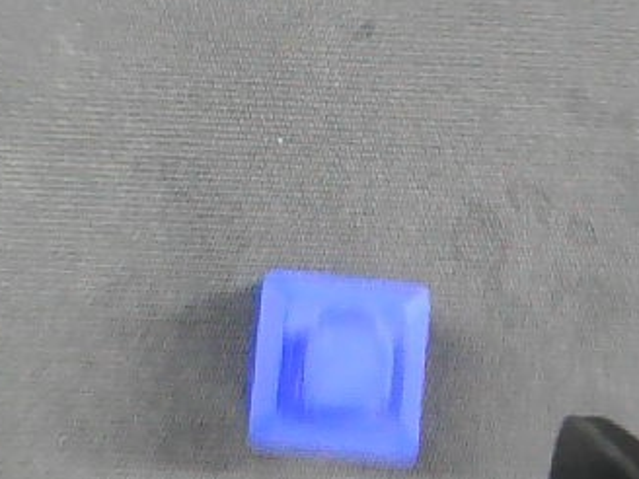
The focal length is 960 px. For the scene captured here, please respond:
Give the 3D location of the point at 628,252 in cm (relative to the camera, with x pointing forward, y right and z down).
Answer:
(34.3, 10.6, 0.4)

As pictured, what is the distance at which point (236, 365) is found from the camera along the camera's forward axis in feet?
1.077

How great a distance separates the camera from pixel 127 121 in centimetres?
33.4

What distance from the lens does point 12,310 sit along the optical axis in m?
0.324

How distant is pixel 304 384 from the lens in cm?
24.4

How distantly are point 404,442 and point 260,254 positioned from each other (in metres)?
0.098

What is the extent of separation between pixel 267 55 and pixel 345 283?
112 millimetres

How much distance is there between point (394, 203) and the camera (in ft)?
1.109

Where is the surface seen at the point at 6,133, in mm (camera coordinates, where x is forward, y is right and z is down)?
(330, -109, -37)

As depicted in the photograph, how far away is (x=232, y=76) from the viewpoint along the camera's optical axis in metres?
0.338

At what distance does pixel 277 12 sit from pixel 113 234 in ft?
0.319

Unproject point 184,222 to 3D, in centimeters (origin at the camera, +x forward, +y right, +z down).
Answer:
(33.2, -4.7, -0.6)

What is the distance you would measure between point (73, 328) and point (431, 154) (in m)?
0.138

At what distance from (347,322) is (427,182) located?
103 millimetres

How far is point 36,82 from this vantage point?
33.3 cm

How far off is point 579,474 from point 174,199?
23.4 cm

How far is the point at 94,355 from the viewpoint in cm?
32.5

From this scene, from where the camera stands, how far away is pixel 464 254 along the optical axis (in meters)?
0.339
